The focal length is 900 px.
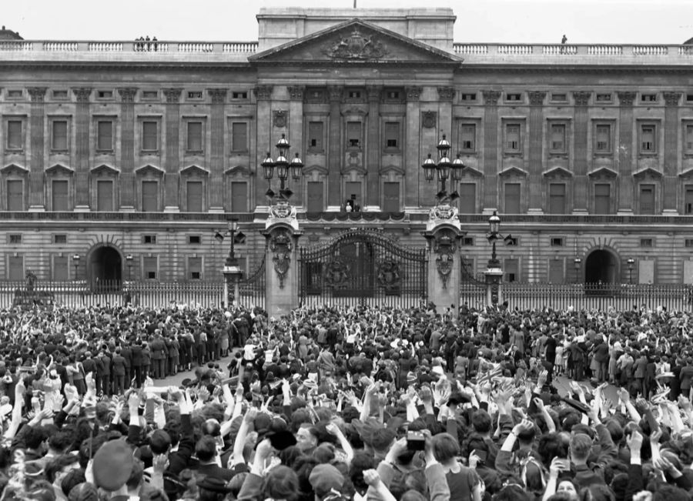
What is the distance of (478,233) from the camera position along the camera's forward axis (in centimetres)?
6206

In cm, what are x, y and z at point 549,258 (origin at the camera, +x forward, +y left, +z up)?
(6238, -1400, -53)

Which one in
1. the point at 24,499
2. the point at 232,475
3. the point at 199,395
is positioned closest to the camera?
the point at 24,499

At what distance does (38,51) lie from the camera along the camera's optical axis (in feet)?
207

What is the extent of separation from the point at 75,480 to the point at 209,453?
53.6 inches

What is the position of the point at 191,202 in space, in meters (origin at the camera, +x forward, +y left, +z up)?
(63.41, 10.89, 3.40)

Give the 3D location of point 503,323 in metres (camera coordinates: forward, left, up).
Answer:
(30.06, -5.21, -2.43)

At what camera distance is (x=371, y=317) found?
3070 centimetres

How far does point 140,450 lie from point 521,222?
181 feet

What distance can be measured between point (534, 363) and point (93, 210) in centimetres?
4972

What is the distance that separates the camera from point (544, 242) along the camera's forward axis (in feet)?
205

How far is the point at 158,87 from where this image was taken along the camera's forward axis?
63.1 m

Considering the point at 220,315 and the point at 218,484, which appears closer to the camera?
the point at 218,484

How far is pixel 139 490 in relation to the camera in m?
7.79

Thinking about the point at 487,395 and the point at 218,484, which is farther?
the point at 487,395

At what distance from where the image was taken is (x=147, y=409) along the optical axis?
12.7 metres

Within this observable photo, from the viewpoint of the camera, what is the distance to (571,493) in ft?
23.3

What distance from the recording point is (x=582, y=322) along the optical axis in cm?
3042

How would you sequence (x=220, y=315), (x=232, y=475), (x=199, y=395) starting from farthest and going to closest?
(x=220, y=315) → (x=199, y=395) → (x=232, y=475)

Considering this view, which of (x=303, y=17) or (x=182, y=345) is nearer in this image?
(x=182, y=345)

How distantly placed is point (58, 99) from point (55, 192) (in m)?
6.45

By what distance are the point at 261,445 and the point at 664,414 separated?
588cm

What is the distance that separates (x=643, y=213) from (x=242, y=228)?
27.8 metres
